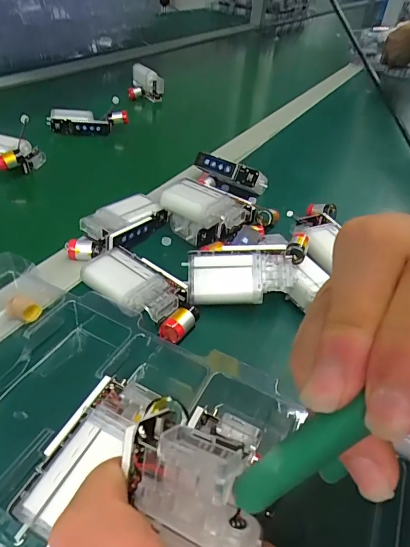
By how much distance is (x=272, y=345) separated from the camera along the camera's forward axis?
0.287 m

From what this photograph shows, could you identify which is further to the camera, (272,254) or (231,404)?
(272,254)

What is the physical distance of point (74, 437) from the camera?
0.652ft

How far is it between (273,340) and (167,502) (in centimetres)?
18.9

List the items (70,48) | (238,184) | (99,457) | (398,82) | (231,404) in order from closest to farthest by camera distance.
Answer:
1. (99,457)
2. (231,404)
3. (238,184)
4. (398,82)
5. (70,48)

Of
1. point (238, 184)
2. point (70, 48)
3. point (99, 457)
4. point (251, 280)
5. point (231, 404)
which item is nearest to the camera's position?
point (99, 457)

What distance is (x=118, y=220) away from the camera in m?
0.351

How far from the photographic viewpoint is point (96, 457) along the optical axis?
0.632 feet

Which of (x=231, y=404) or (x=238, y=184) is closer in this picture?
(x=231, y=404)

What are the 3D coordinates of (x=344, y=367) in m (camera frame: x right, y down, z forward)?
(0.037, 0.025, 0.105)

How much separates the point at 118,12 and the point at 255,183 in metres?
0.905

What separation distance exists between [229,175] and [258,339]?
0.216 m

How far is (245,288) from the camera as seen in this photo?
0.963ft

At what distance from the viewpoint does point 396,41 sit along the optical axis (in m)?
0.651

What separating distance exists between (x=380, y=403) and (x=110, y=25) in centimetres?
125.2

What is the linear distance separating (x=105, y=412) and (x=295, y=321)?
16.2 cm

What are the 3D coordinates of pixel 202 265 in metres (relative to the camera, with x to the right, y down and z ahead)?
(-0.002, -0.006, 0.303)

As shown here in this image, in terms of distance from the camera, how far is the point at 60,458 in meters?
0.191

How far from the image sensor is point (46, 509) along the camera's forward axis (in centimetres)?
17.6

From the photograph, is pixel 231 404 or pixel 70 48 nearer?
pixel 231 404

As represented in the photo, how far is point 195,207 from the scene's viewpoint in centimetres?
34.7

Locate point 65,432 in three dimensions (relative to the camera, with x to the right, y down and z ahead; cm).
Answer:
(-7.1, 8.1, 20.2)

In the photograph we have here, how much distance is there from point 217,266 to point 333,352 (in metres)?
0.197
